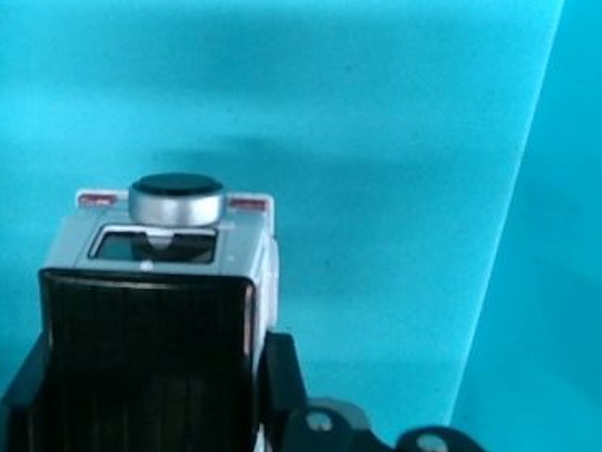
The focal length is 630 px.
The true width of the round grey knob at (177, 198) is 0.8 in.
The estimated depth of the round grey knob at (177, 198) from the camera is 5.4 in.
